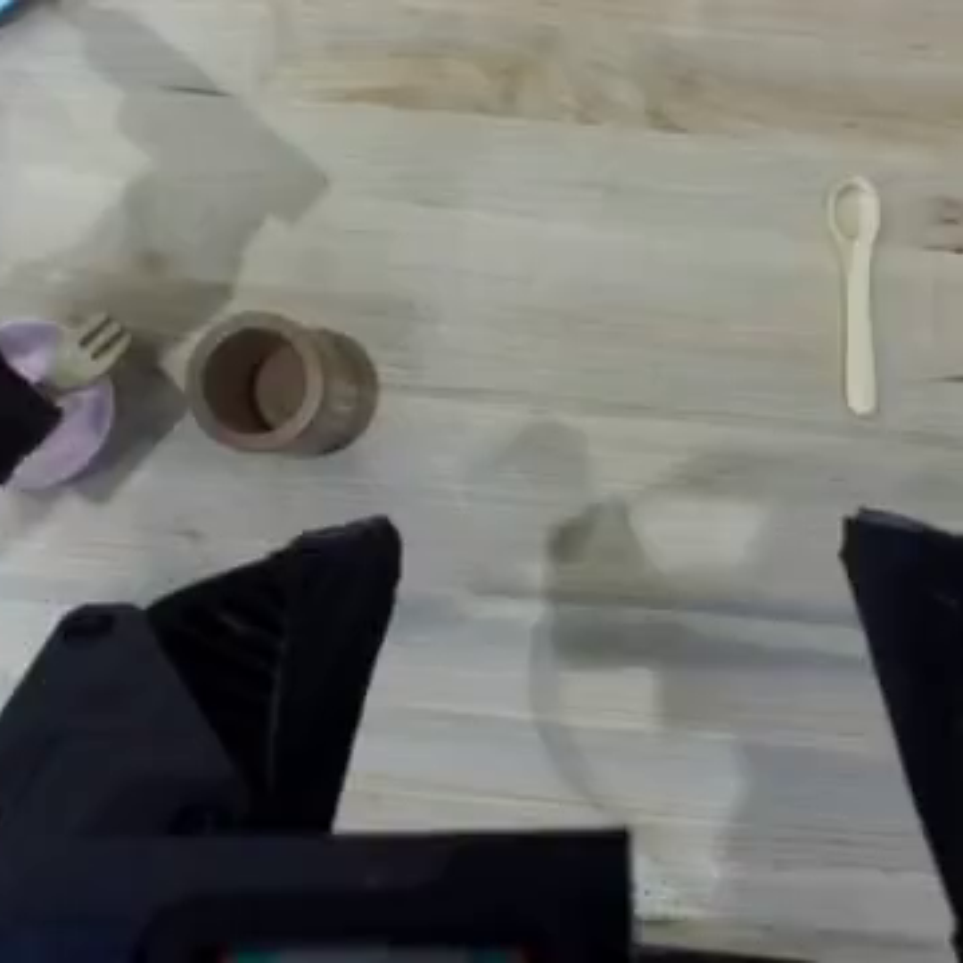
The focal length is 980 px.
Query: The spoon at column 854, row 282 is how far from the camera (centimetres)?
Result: 46.1
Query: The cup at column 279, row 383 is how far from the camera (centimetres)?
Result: 44.2
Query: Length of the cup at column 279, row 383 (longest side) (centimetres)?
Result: 8.4
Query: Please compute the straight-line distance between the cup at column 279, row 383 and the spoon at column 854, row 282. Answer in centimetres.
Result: 26.9
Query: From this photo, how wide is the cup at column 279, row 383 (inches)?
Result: 2.2
